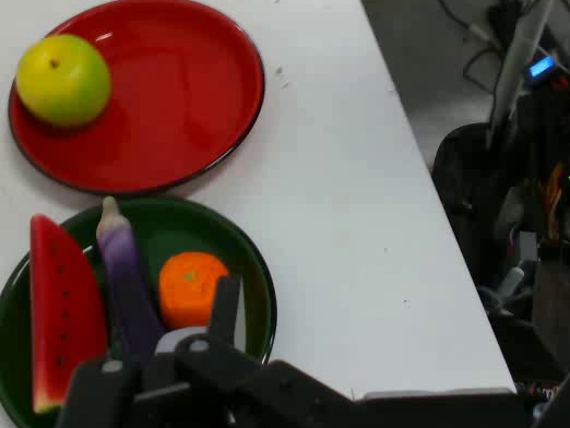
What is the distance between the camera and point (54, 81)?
578 millimetres

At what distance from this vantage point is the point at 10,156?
614 mm

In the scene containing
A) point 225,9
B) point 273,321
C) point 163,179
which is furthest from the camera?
point 225,9

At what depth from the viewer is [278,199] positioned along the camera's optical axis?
58.4cm

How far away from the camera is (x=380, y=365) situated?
0.503m

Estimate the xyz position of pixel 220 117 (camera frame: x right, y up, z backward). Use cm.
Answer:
(-6.2, 9.2, -62.4)

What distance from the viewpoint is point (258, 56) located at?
63.7 cm

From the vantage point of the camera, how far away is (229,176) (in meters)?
0.600

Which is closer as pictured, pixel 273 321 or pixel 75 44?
pixel 273 321

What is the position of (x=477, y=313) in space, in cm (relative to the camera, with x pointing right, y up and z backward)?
(15.1, -7.8, -52.2)

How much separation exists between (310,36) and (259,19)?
0.197ft

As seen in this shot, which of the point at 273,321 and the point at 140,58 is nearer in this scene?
the point at 273,321

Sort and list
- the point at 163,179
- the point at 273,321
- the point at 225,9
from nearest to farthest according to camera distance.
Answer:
the point at 273,321, the point at 163,179, the point at 225,9

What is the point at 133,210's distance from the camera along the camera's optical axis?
21.76 inches

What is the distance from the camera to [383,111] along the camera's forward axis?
2.072ft

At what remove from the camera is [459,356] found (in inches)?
19.84

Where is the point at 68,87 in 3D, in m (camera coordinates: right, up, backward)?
(-0.190, 0.111, -0.581)

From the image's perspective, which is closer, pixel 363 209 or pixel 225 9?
pixel 363 209

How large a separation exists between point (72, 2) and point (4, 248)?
11.83 inches

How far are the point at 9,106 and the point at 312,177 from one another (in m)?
0.287

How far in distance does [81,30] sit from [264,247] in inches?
11.82

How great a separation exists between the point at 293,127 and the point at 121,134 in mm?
161

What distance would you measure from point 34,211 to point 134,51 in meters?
0.196
